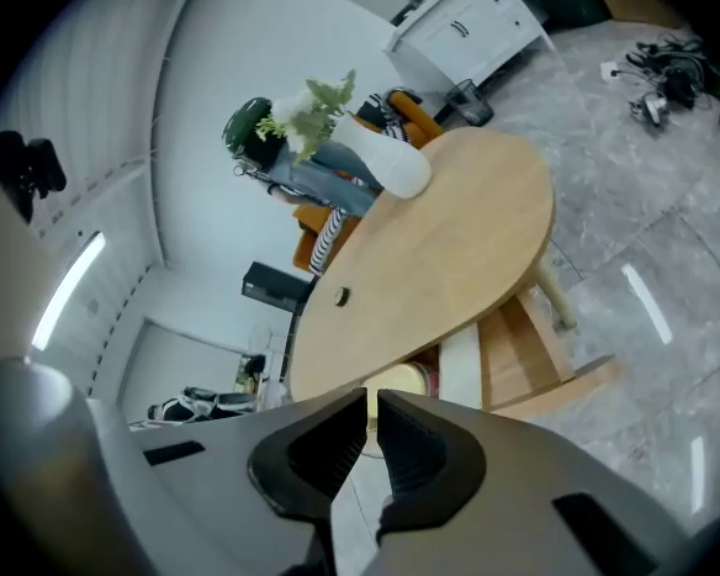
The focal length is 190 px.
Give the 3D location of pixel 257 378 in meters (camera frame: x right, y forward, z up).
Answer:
(-1.670, 2.605, -1.421)

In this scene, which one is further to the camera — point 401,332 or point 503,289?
point 401,332

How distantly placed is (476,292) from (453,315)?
0.122ft

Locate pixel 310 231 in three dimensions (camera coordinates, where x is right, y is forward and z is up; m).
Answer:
(-0.598, 2.160, 0.679)

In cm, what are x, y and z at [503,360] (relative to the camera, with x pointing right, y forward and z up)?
(20.0, 20.7, -10.0)

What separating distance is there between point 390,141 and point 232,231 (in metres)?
2.693

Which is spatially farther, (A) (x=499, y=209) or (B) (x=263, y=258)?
(B) (x=263, y=258)

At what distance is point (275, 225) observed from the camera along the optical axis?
7.307ft

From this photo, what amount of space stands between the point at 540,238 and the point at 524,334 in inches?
5.43

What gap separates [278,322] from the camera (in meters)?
3.278

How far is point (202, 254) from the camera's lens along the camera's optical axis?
8.151 feet

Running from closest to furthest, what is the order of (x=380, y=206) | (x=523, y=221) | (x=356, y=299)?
(x=523, y=221) → (x=356, y=299) → (x=380, y=206)

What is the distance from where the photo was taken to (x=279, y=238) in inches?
93.63

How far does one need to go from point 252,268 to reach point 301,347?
2.355m

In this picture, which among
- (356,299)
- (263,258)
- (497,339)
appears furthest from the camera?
(263,258)

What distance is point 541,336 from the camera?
13.7cm

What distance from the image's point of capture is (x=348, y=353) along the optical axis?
0.382 metres

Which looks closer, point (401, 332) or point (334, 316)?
point (401, 332)

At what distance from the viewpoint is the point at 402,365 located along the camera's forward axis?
10.13 inches

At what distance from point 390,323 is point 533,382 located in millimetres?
224

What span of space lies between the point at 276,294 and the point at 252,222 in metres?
1.063

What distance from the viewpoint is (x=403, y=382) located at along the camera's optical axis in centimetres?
24.5

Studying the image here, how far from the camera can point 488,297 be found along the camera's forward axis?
0.167 metres
